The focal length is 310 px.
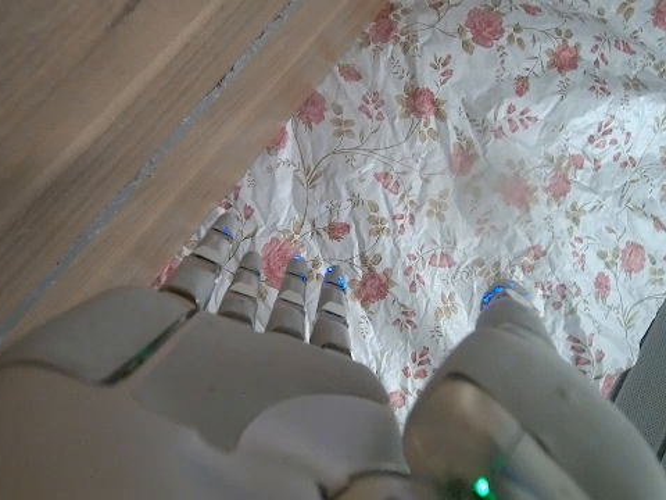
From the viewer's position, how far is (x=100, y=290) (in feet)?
1.091

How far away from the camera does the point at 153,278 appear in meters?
0.468

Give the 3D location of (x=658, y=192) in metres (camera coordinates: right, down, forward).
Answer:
(0.663, -0.107, 0.676)

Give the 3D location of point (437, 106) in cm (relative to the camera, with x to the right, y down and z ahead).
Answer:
(19.2, -24.5, 59.5)

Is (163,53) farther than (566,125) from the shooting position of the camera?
No

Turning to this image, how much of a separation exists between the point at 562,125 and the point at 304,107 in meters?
0.494

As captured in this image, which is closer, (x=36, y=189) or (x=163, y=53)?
(x=36, y=189)

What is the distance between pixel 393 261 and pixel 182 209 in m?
0.358

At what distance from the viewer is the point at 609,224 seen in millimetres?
657

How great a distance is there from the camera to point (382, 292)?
0.570 meters

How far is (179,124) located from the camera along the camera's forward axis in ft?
0.851

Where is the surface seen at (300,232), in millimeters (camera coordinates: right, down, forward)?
(-60, -28, 554)

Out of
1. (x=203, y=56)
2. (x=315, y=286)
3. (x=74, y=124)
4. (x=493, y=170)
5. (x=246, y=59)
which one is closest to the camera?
(x=74, y=124)

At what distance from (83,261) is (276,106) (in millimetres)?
305

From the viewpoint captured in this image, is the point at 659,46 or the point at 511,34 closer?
the point at 511,34

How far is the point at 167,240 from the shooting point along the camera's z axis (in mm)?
413

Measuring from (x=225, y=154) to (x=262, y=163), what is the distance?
148 mm

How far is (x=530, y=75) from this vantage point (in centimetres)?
62.4

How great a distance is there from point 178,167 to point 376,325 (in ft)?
1.346

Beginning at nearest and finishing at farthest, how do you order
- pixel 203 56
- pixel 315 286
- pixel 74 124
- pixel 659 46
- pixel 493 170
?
1. pixel 74 124
2. pixel 203 56
3. pixel 315 286
4. pixel 493 170
5. pixel 659 46

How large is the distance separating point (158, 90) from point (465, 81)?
0.573m

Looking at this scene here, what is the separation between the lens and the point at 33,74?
0.437 feet

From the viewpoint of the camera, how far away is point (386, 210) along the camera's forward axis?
1.880ft
